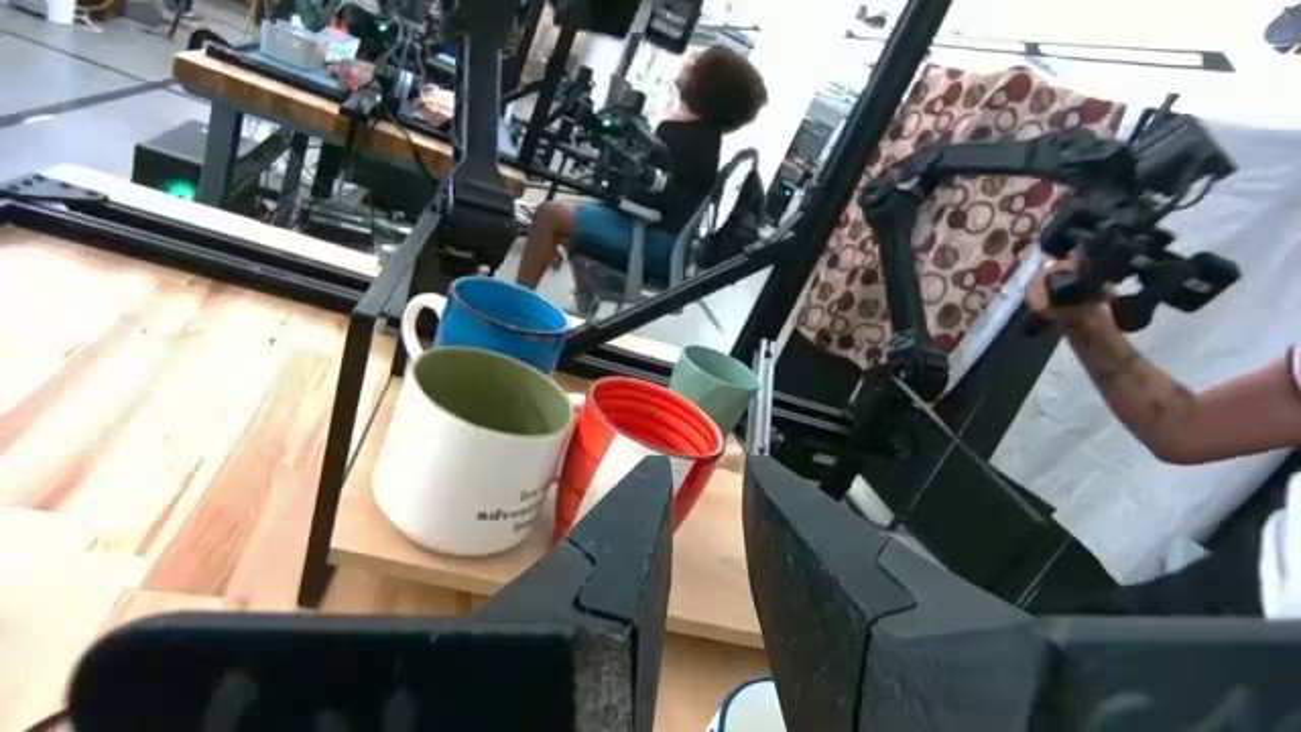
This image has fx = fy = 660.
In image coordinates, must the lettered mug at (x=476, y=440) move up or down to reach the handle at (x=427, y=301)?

Up.

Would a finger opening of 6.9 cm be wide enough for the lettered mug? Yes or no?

No.

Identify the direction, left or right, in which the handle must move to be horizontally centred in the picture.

Right.

